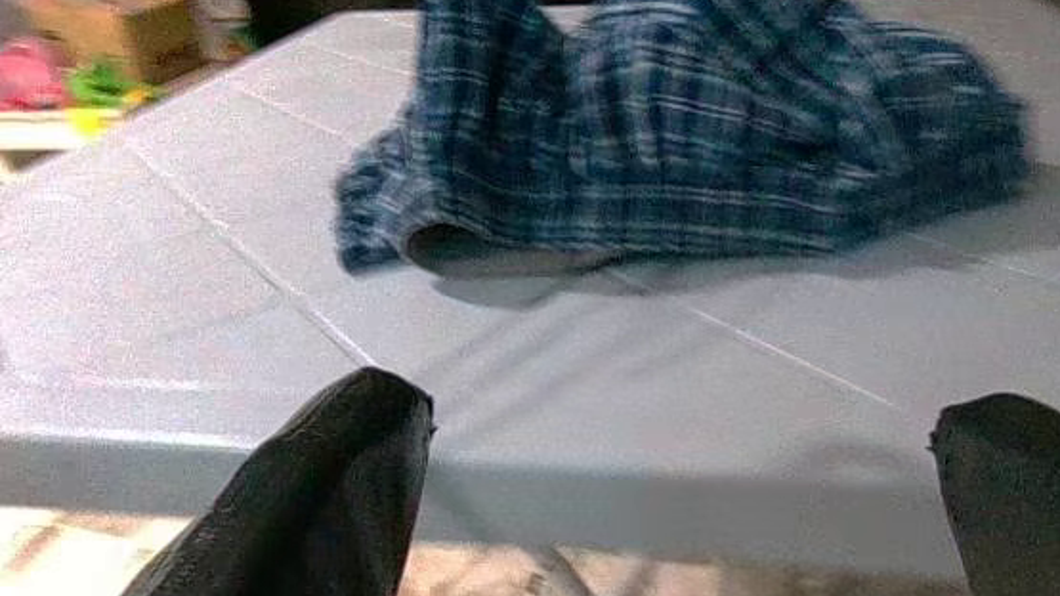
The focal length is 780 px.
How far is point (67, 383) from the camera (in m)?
0.277
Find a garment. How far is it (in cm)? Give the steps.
Pixel: (688, 123)
Opposite edges: (396, 121), (1024, 111)
Size in the image = √((1024 − 396)² + (121 − 111)²) = 628 px
True size ≈ 24.8 cm
Depth = focal length × true size ÷ size in the image = 780 × 24.8 ÷ 628 = 30.8 cm
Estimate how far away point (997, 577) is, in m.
0.087
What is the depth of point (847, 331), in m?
0.261
